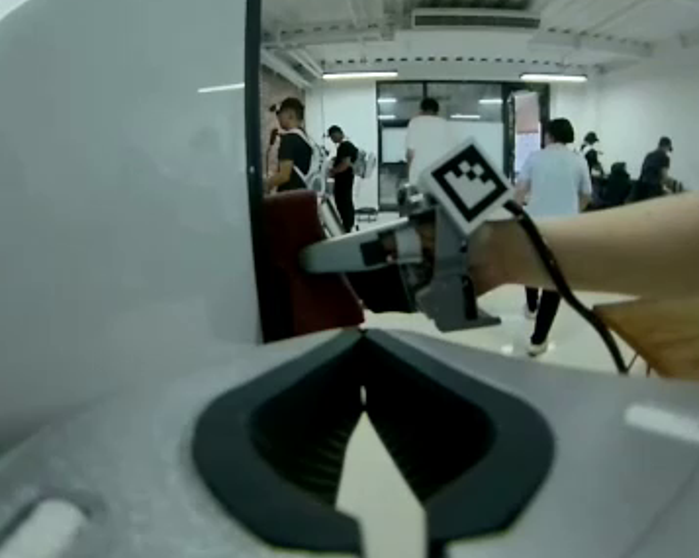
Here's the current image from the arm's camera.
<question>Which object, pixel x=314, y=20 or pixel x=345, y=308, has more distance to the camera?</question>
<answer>pixel x=314, y=20</answer>
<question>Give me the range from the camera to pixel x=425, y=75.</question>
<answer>3.45 m</answer>
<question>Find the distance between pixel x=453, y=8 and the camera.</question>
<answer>1.91 m</answer>
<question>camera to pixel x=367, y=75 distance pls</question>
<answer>3.40 m</answer>
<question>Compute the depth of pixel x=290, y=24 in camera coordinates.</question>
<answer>2.45 m</answer>
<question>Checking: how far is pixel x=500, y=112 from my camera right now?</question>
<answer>3.65 m</answer>
